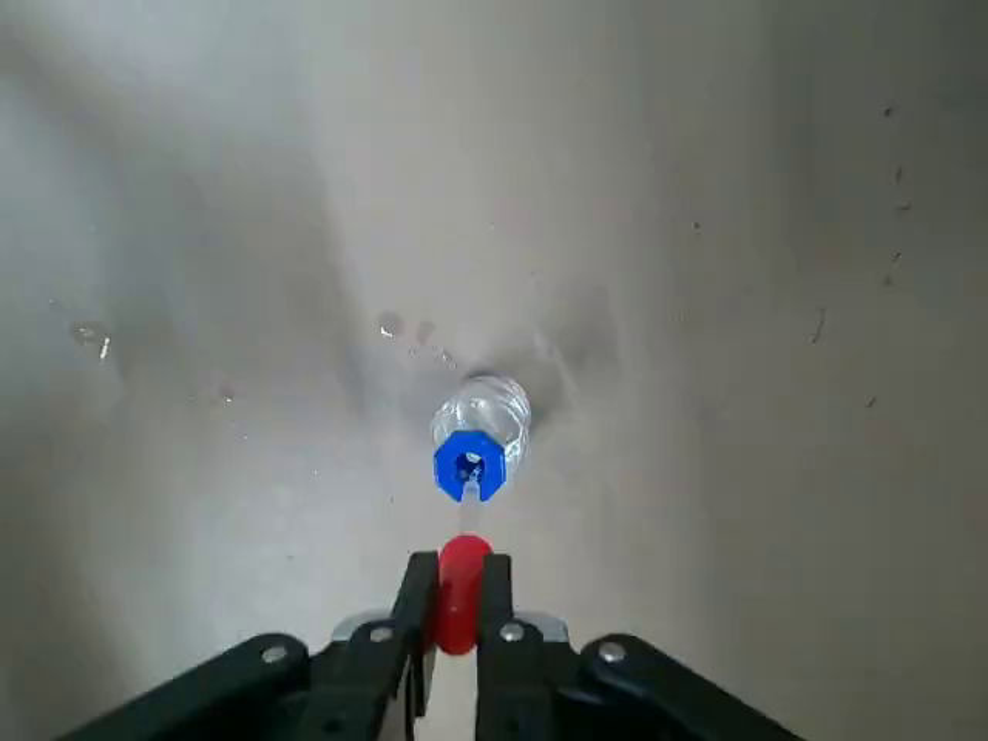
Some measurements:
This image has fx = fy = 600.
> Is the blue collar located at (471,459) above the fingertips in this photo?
Yes.
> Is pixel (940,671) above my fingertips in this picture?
No.
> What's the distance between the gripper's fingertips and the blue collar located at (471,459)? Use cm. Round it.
My estimate: 14 centimeters.
